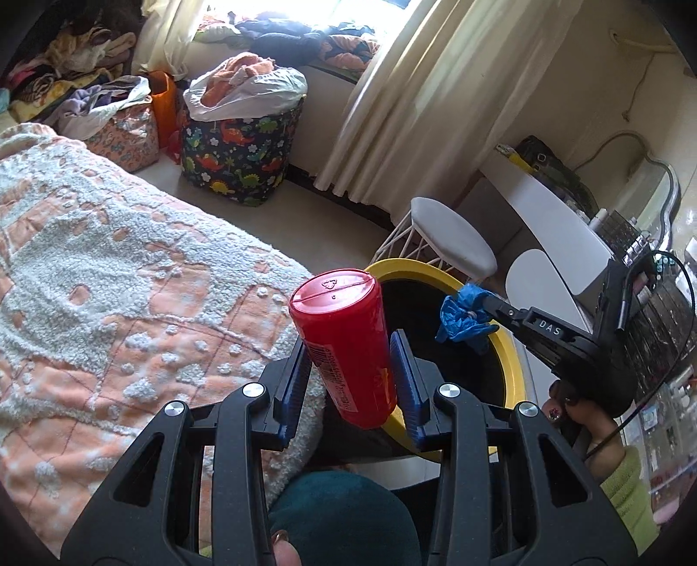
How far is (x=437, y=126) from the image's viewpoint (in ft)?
3.33

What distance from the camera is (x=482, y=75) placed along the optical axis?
2.572 feet

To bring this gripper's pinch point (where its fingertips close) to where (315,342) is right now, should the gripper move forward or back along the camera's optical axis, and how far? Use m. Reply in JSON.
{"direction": "back", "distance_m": 0.038}

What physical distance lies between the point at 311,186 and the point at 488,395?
51.78 inches

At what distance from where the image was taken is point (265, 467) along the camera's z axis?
0.16m

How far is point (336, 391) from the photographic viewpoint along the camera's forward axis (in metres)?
0.11

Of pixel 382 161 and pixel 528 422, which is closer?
pixel 528 422

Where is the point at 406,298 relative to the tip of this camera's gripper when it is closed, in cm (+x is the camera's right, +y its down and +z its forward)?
(8.3, -0.5, 24.4)

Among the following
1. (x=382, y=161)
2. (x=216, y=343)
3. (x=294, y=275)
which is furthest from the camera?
(x=382, y=161)

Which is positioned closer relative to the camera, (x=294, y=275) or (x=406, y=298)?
(x=294, y=275)

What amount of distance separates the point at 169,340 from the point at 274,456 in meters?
0.12

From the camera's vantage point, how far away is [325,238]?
1.21 m

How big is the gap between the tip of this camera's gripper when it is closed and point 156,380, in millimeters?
140

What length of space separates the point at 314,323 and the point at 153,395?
14.6 centimetres

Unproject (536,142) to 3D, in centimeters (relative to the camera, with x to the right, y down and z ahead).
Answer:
(90.5, -64.7, 93.0)

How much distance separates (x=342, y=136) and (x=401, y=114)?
0.909 ft

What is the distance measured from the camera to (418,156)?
44.69 inches

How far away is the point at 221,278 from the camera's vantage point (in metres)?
0.23

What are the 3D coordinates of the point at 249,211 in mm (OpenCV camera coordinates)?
(-428, -285, 1089)

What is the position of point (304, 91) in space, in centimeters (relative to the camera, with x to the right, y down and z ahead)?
(-17.7, -75.6, 89.0)

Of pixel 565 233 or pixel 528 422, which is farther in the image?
pixel 565 233

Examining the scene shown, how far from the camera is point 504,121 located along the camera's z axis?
0.91 metres

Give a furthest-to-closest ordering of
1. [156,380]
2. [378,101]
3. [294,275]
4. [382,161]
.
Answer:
1. [382,161]
2. [378,101]
3. [294,275]
4. [156,380]

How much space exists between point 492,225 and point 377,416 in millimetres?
1436

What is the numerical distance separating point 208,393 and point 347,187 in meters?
1.22

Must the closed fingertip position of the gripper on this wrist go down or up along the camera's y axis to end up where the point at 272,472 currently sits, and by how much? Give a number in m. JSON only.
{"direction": "down", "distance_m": 0.115}

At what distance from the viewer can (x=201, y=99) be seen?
2.347ft
